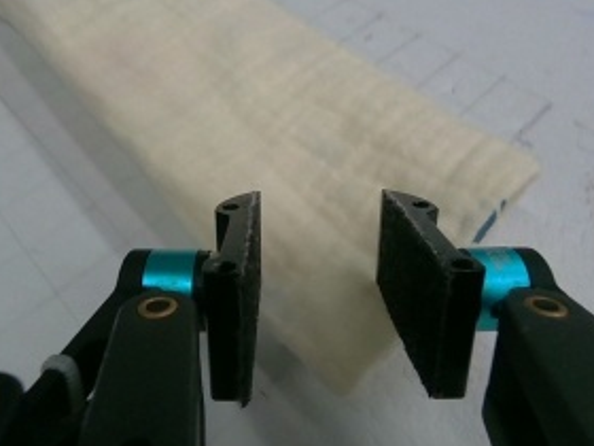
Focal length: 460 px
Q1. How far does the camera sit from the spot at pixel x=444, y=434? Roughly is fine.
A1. 11 centimeters

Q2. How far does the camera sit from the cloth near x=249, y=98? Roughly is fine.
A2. 14 centimeters

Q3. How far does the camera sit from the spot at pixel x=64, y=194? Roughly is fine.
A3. 14 centimeters

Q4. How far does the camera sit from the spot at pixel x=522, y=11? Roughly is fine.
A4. 20 centimeters

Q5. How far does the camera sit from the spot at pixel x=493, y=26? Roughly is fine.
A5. 20 centimeters

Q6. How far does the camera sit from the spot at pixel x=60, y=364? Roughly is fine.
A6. 6 centimeters

